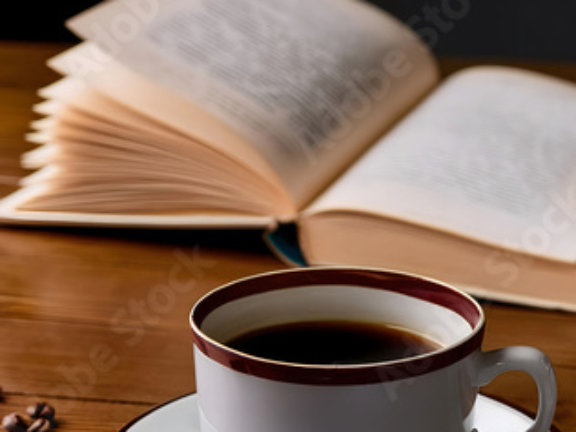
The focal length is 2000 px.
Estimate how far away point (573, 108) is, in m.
0.976
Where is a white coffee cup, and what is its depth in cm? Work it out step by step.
Pixel: (350, 411)
Opposite edges: (201, 418), (555, 396)
Span in the image = √((555 − 201)² + (418 − 396)²) = 355 px
True span ≈ 9.8 cm
Distance from the camera = focal length × true span ÷ span in the image = 2000 × 9.8 ÷ 355 = 55.2 cm
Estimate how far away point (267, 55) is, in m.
0.946
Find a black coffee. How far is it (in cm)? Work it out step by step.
Pixel: (332, 343)
Opposite edges: (228, 341), (440, 347)
Span in the image = √((440 − 228)² + (347 − 341)²) = 212 px
True span ≈ 6.2 cm
Distance from the camera = focal length × true span ÷ span in the image = 2000 × 6.2 ÷ 212 = 58.5 cm
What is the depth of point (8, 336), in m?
0.750
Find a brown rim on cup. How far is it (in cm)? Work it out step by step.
Pixel: (354, 369)
Opposite edges: (190, 325), (482, 325)
Span in the image = 482 − 190 = 292 px
True span ≈ 8.4 cm
Distance from the camera = focal length × true span ÷ span in the image = 2000 × 8.4 ÷ 292 = 57.5 cm
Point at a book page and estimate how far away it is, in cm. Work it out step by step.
Pixel: (268, 59)
Opposite edges: (101, 4), (411, 106)
Span in the image = √((411 − 101)² + (106 − 4)²) = 326 px
True span ≈ 15.4 cm
Distance from the camera = focal length × true span ÷ span in the image = 2000 × 15.4 ÷ 326 = 94.5 cm
